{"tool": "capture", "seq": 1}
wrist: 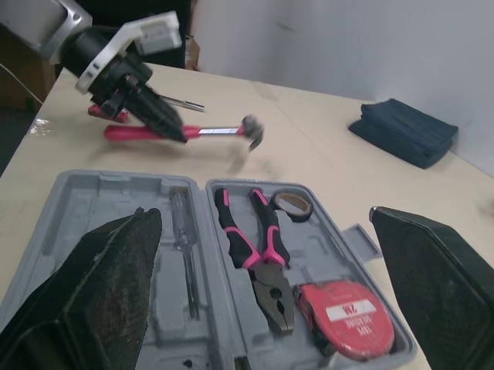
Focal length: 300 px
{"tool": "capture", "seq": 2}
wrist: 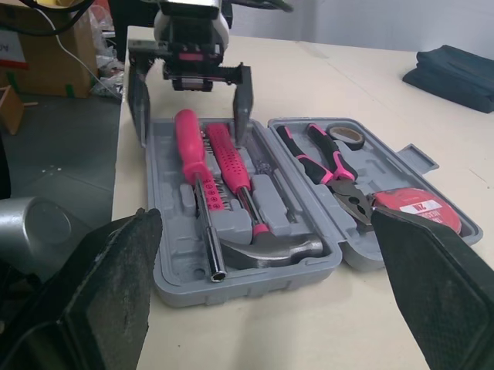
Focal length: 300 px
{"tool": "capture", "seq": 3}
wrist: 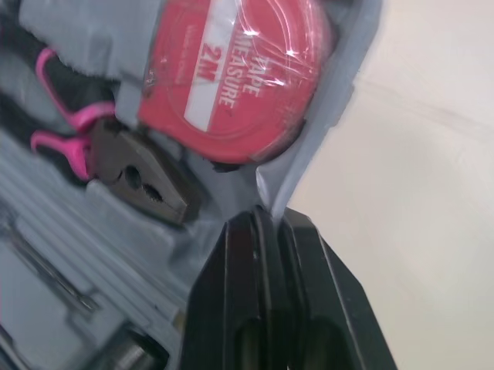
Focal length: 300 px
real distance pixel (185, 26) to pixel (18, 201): 127 millimetres
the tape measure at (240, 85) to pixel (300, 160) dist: 27 millimetres
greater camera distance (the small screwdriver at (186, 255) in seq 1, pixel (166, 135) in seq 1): Pixel (166, 135) in seq 1
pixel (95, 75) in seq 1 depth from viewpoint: 289 millimetres
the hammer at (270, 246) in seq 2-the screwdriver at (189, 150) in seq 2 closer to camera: The hammer
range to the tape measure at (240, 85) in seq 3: 85 millimetres
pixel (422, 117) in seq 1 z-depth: 697 millimetres
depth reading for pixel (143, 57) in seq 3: 108 millimetres
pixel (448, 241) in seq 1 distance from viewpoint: 67 millimetres
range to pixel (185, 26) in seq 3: 90 millimetres
